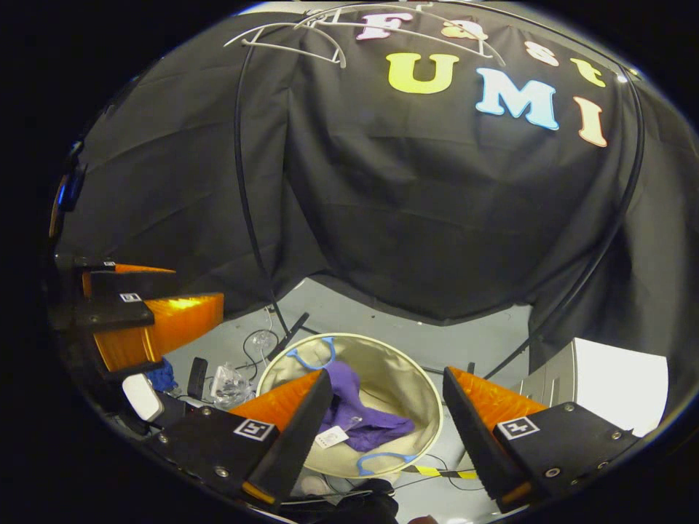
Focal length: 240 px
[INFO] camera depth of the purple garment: 15 inches
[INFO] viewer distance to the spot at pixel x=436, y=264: 41 inches
